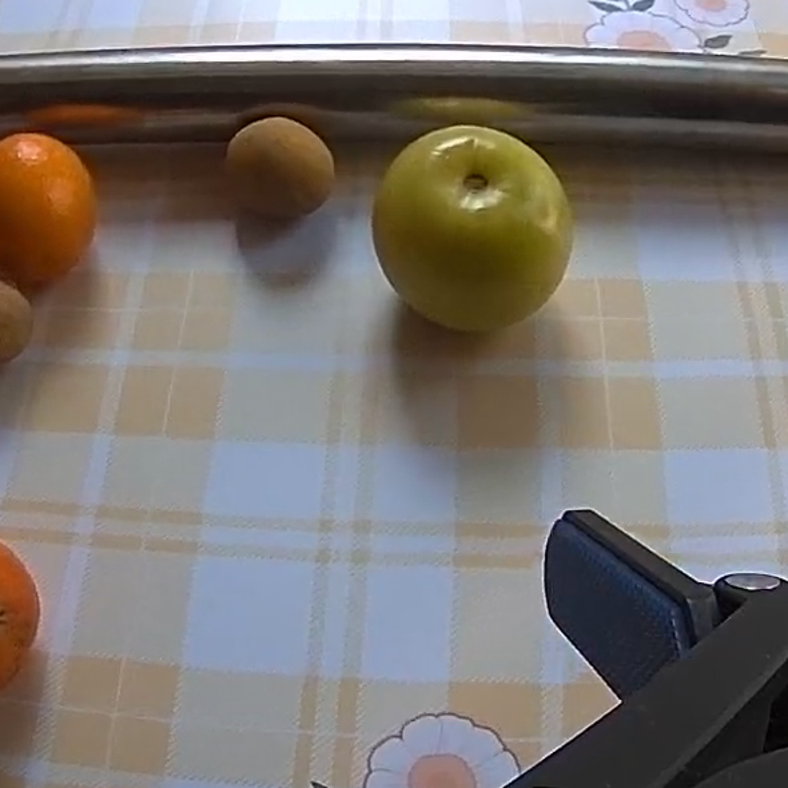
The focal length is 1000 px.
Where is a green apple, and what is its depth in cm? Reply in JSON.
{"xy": [472, 221], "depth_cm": 21.6}
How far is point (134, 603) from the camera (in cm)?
21.3
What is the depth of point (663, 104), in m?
0.253
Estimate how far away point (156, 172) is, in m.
0.287
